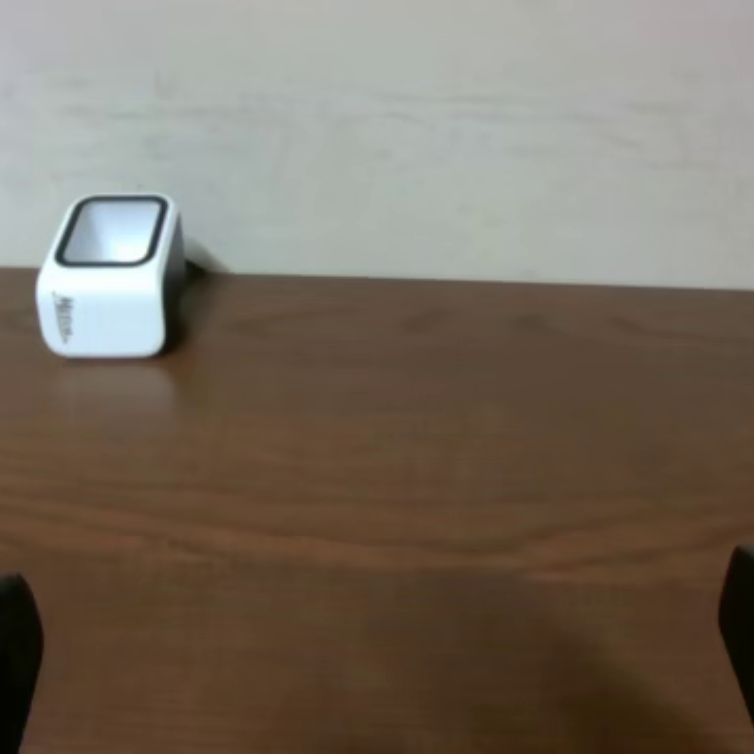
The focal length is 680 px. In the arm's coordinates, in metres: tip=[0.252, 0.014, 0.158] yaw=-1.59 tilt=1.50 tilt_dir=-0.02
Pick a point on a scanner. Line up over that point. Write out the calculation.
Scanner: at (109, 277)
Going straight down, the gripper lands: below the picture
Gap right in the picture ≈ -0.171 m
Gap up in the picture ≈ 0.361 m
Picture right, in the arm's axes = (cos(yaw), sin(yaw)) = (cos(-1.59), sin(-1.59)) = (-0.019, -1.000)
Picture up, in the arm's axes = (-sin(yaw), cos(yaw)) = (1.000, -0.019)
Move = gap right * picture right + gap up * picture up = -0.171 * (-0.019, -1.000) + 0.361 * (1.000, -0.019) = (0.364, 0.164) m
Goal = tip + move = (0.252, 0.014) + (0.364, 0.164) = (0.616, 0.178) m
Length of the move = sqrt(0.364^2 + 0.164^2) = 0.399 m
Lined up before the move (within 0.02 m)? 0.399 >= 0.02, so no
